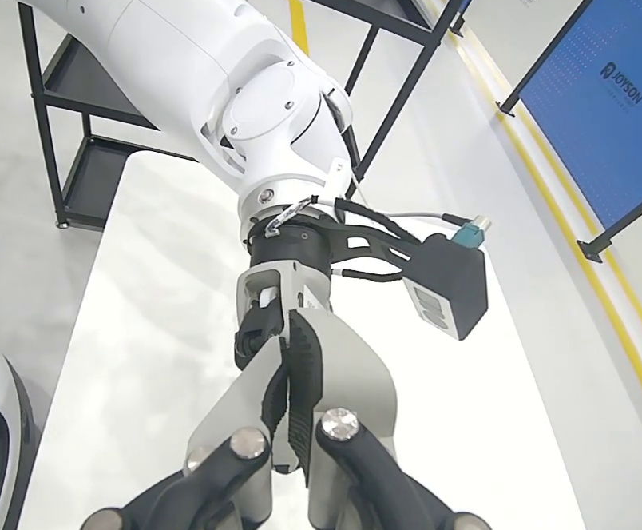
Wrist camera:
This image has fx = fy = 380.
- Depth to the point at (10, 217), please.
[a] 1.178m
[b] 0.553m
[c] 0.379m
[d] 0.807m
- d
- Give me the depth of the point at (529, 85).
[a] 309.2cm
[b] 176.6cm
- b
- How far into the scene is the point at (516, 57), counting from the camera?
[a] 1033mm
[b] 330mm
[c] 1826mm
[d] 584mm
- c
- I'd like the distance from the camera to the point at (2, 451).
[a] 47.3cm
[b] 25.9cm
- a
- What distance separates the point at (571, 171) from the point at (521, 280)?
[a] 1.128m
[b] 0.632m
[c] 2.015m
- b
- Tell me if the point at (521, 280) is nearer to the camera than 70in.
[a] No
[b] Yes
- b
